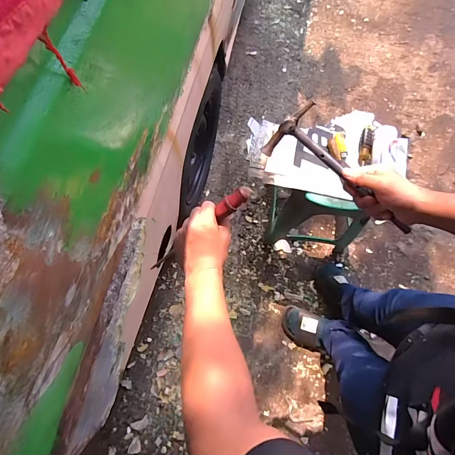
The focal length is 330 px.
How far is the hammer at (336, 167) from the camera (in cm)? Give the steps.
Edge pixels: (262, 147), (411, 229)
Physical span across the view ≈ 25.1 cm
Apparent span = √((411 - 262)² + (229 - 147)²) = 170 px
Depth = focal length · physical span / apparent span = 330 · 25.1 / 170 = 48.7 cm
